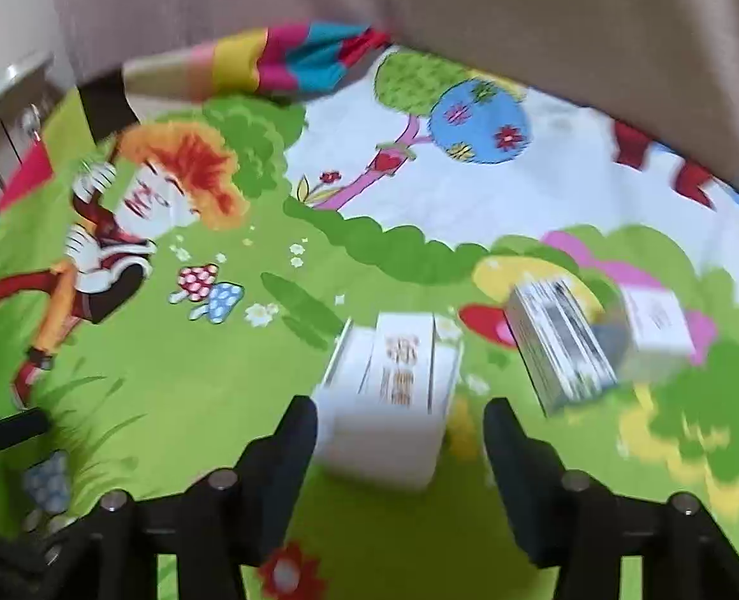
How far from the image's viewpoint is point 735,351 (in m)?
0.176

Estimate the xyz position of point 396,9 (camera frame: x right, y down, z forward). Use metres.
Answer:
(0.022, -0.300, 0.323)

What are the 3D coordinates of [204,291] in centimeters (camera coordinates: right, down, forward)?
(-11.5, -0.6, 25.5)

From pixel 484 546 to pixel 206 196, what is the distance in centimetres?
30.8

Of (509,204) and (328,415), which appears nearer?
(328,415)

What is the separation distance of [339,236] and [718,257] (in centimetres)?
28.9

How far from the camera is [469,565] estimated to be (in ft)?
0.452

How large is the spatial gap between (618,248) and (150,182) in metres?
0.367

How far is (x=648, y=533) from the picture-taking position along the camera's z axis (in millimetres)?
57

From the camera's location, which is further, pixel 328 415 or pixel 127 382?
pixel 127 382

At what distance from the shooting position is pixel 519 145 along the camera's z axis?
0.303 m

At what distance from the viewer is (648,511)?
2.46 inches

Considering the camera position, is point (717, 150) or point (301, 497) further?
point (717, 150)

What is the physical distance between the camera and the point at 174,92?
0.283 metres

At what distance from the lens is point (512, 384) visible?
0.638 feet

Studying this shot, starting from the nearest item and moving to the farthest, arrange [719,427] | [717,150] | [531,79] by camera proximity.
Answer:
[719,427]
[717,150]
[531,79]

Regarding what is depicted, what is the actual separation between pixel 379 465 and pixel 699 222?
0.283 m

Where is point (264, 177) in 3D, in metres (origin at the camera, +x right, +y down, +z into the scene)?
(-0.093, -0.106, 0.322)

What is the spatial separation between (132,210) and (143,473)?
0.198 m

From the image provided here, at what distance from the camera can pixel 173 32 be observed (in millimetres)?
405

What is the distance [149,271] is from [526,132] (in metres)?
0.328

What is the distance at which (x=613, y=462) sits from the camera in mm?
158

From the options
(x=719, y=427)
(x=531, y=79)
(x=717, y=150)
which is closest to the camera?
(x=719, y=427)
